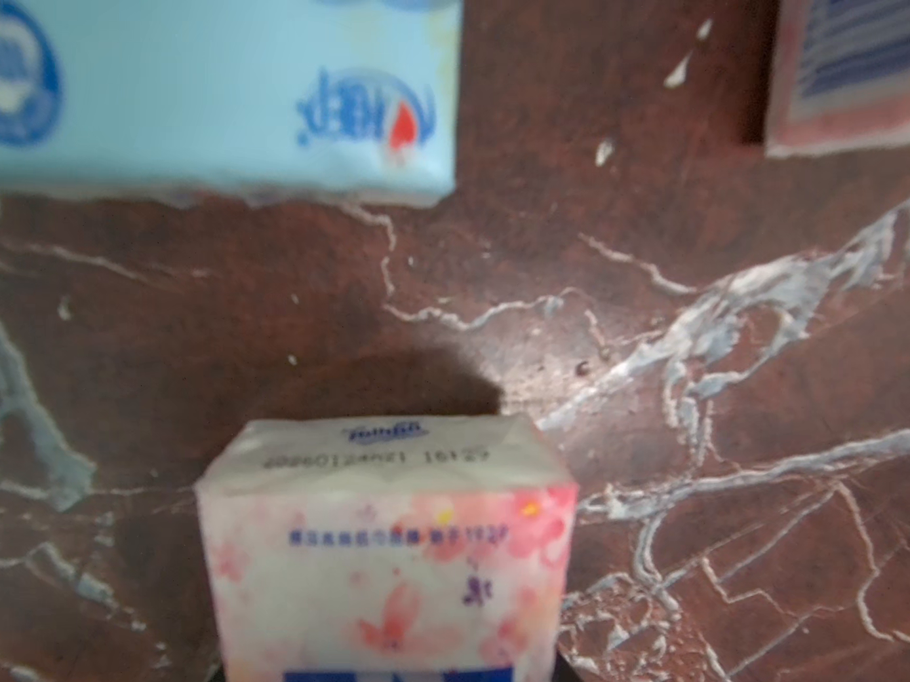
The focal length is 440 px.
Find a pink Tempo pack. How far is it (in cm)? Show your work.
Pixel: (389, 530)
Edge pixels: (214, 601), (560, 601)
Apparent span = 560 - 214 = 346 px
True span: about 4.9 cm
Distance from the camera = focal length * true span / apparent span = 440 * 4.9 / 346 = 6.2 cm
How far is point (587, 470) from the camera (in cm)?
9.2
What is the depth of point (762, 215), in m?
0.079
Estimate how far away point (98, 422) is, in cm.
7.7
